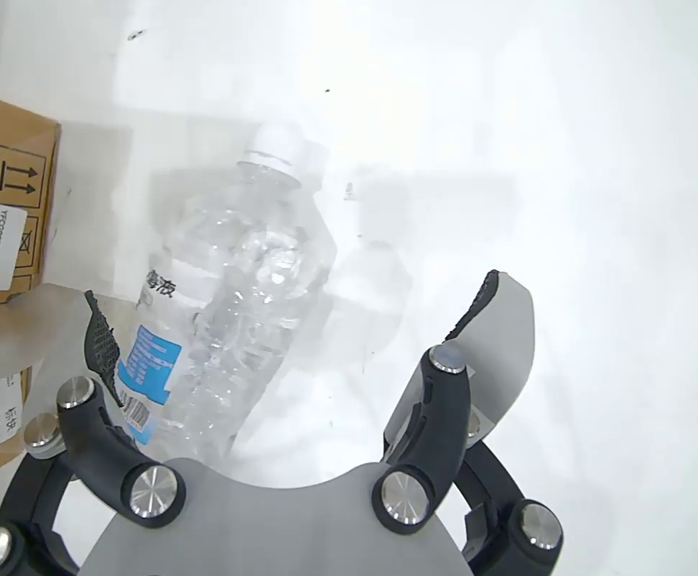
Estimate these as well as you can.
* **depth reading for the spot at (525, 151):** 17.4 cm
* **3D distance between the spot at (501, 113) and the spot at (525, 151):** 2.2 cm
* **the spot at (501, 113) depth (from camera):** 17.2 cm
